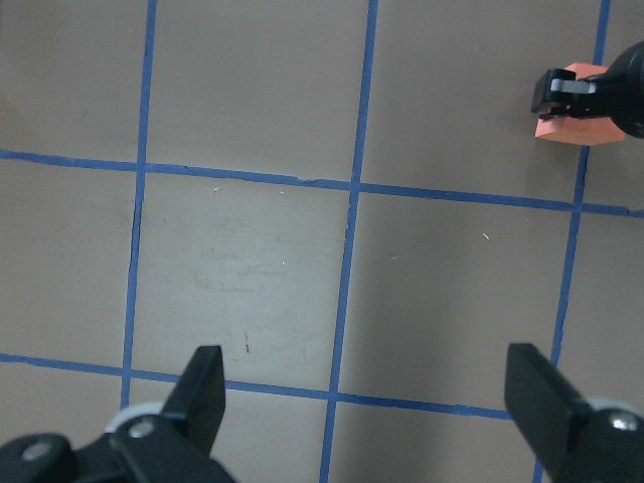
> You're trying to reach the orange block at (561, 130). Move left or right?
right
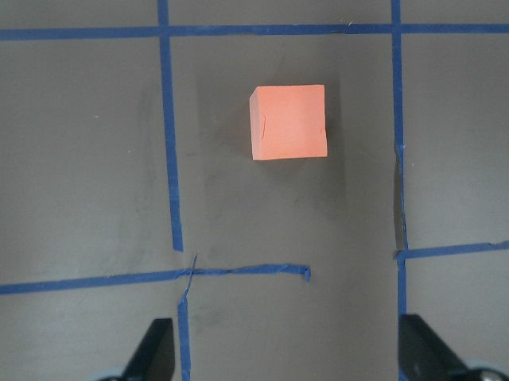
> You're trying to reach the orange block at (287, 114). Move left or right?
right
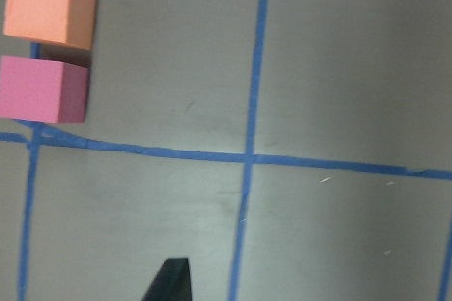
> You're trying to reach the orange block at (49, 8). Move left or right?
left
